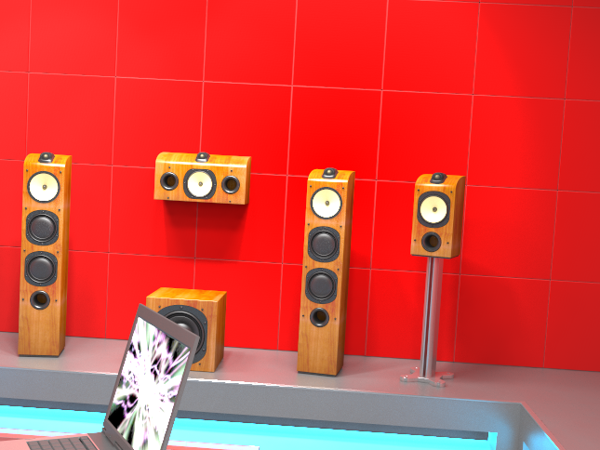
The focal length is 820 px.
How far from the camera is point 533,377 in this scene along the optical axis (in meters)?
4.39

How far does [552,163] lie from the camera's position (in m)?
4.57

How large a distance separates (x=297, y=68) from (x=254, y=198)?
0.76 m

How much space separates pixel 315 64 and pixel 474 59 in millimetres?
874

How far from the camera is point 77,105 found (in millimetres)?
4669

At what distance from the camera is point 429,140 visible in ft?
15.1

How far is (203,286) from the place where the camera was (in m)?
4.70

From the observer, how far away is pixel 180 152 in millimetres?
4661

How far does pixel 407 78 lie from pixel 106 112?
1.70 metres

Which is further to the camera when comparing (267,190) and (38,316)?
(267,190)

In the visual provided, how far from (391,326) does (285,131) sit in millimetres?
1253

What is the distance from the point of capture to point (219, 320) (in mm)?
4167

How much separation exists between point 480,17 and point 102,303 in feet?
8.72

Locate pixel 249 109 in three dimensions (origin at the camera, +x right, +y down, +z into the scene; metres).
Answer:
(-0.28, -0.65, 4.63)

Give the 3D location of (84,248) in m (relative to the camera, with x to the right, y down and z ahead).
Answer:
(-1.24, 0.14, 4.72)

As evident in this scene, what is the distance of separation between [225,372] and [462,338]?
1.40 meters

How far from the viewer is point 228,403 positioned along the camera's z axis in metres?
3.93

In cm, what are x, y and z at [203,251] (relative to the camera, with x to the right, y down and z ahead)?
(-55, 15, 469)

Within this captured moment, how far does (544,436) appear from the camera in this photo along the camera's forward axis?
3.43 m

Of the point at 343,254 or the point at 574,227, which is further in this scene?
the point at 574,227

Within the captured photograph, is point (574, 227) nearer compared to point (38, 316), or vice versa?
point (38, 316)
